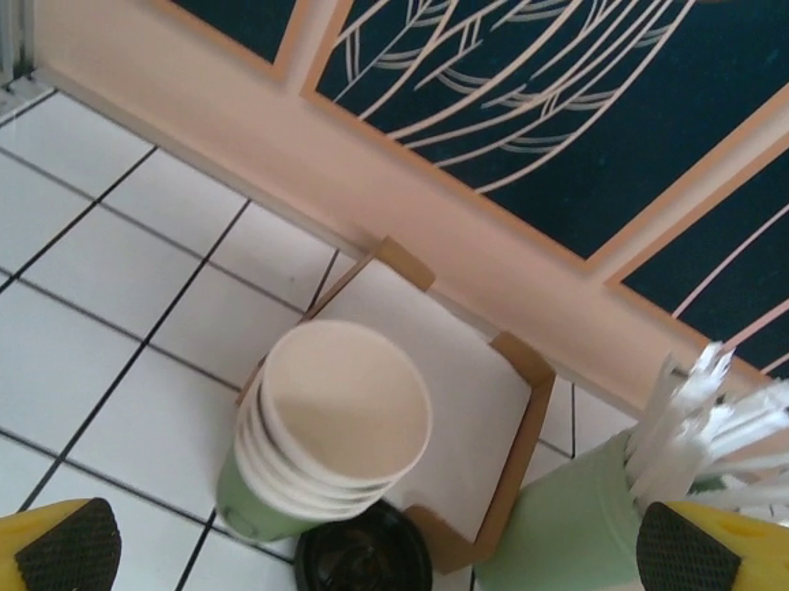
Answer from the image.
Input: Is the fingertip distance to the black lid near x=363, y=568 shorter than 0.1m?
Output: Nope
